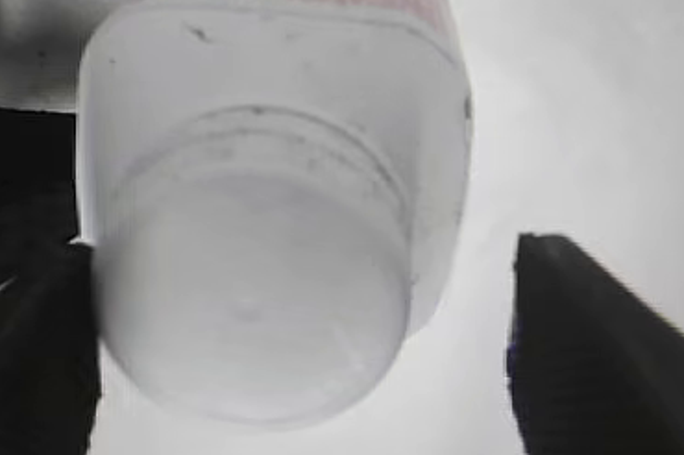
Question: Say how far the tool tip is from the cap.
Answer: approximately 1.8 centimeters

